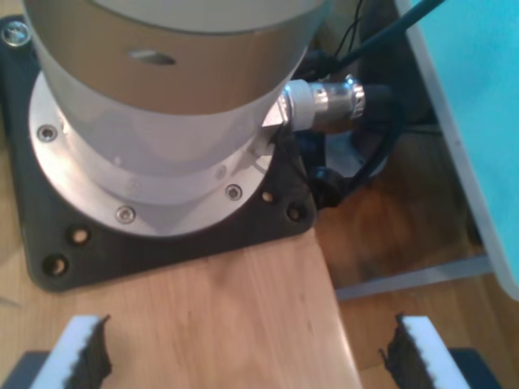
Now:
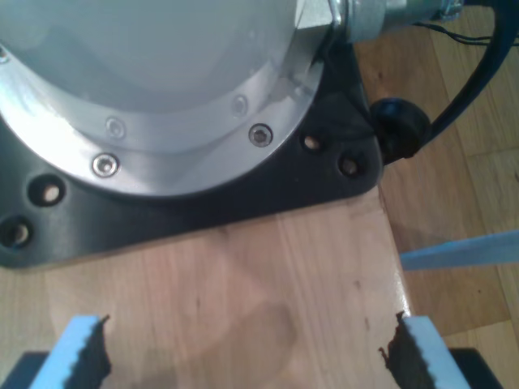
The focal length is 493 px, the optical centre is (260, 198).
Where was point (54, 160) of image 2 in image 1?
[88, 212]
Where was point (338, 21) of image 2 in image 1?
[286, 121]
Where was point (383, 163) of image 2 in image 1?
[317, 211]
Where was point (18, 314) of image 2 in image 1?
[55, 326]
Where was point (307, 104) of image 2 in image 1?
[264, 170]
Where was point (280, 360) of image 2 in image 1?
[249, 354]
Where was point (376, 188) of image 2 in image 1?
[313, 229]
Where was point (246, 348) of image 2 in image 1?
[224, 346]
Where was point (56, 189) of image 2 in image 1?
[85, 233]
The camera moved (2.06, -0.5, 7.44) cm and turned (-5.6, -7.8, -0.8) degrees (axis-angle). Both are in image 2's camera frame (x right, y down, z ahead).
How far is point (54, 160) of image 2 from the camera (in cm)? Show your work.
Same point in image 1: (88, 212)
Lens distortion: small
Corrected for the turn = (88, 212) rotated by (5.6, 7.8, 0.8) degrees = (160, 162)
Disparity in x = 160 - 54 = 106 px
Pixels from centre = 160 - 260 = -100 px
Depth = (focal length × move right - pixels from centre × move ahead) / disparity = (493 × 2.06 - (-100) × 7.44) / 106 = (1015.58 - (-744)) / 106 = 1759.58 / 106 = 16.6 cm
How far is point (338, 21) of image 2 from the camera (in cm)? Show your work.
Same point in image 1: (286, 121)
Lens distortion: small
Corrected for the turn = (286, 121) rotated by (5.6, 7.8, 0.8) degrees = (357, 70)
Disparity in y = 70 - 21 = 49 px
Pixels from centre = 70 - 198 = -128 px
Depth = (focal length × move down - pixels from centre × move ahead) / disparity = (493 × (-0.5) - (-128) × 7.44) / 49 = (-246.5 - (-952.32)) / 49 = 705.82 / 49 = 14.4 cm
